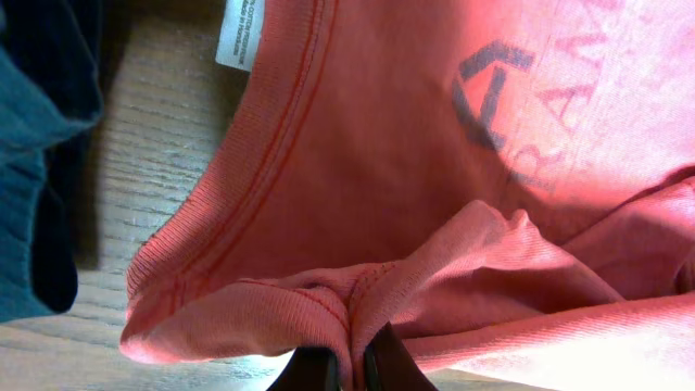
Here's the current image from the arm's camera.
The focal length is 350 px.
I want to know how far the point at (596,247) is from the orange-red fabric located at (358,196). approx 10.8 centimetres
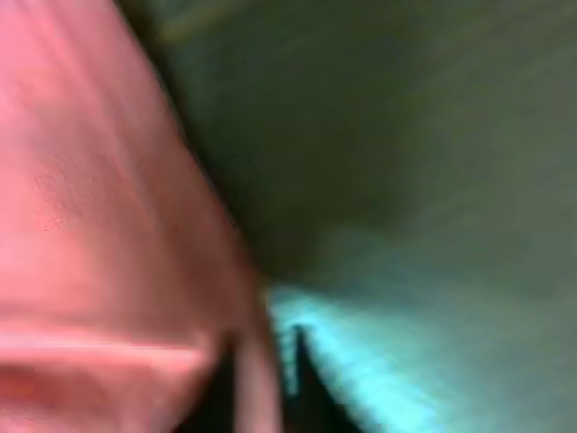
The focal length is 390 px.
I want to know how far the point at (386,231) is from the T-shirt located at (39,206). approx 10.1 centimetres
